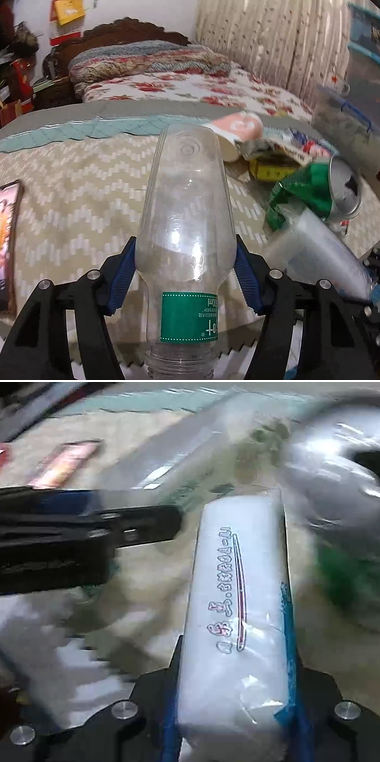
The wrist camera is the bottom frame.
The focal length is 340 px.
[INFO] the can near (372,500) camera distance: 8.7 centimeters
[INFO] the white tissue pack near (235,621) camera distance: 10.3 centimeters
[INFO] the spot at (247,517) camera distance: 13.3 centimeters
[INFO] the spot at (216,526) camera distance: 13.2 centimeters
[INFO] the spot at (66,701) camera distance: 17.6 centimeters
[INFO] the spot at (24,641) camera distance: 21.8 centimeters
